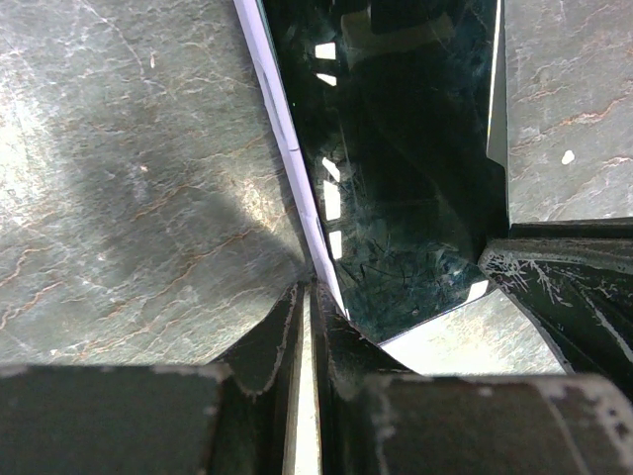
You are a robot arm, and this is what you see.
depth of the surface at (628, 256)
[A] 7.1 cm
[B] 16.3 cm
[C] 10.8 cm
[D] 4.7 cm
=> C
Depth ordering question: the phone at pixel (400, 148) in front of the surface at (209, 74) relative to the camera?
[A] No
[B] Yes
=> A
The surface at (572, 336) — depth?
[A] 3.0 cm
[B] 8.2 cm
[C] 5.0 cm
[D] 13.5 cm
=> D
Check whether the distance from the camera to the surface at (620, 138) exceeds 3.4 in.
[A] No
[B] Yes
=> B
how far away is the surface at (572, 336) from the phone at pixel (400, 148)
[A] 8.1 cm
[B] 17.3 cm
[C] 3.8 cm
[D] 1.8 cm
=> A
